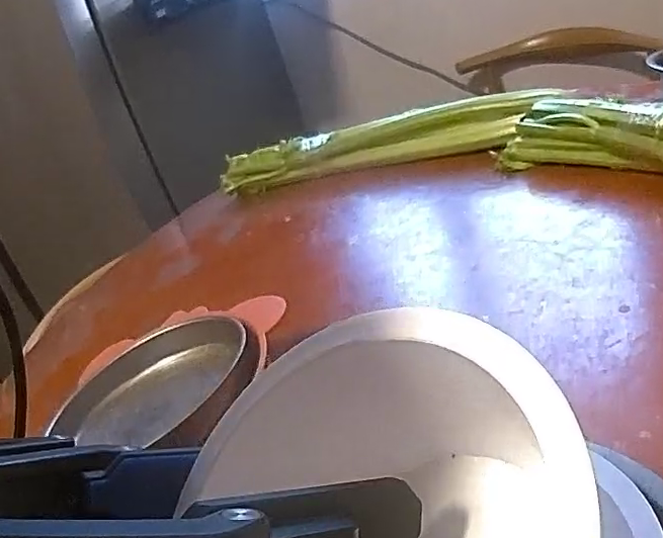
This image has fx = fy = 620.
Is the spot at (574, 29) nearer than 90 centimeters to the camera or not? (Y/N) N
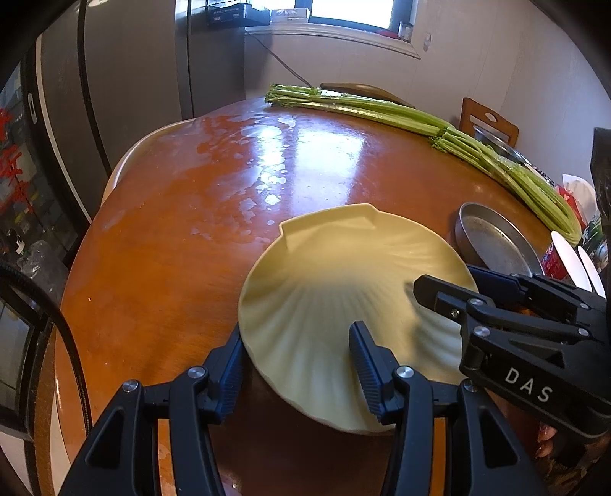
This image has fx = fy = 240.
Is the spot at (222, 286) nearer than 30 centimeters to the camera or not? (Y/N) Y
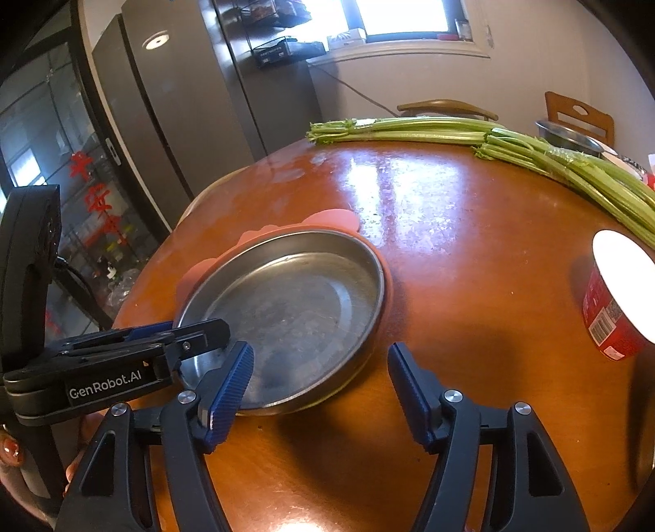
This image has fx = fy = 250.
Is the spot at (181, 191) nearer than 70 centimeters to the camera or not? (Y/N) N
